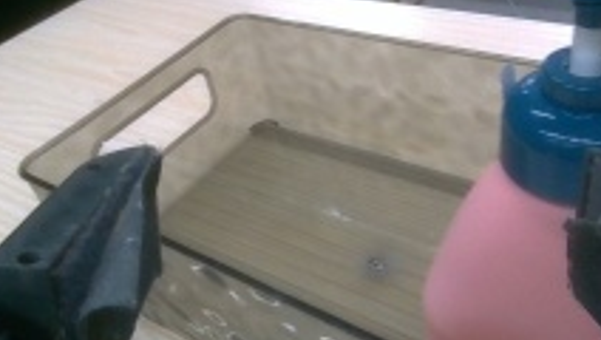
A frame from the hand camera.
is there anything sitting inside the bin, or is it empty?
The bin looks empty.
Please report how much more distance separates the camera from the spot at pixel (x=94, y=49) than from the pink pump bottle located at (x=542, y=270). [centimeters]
From the viewpoint, the spot at pixel (x=94, y=49) is farther than the pink pump bottle located at (x=542, y=270) by approximately 38 centimeters.
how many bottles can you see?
Just one.
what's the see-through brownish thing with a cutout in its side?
It's a translucent plastic bin with a handle hole.
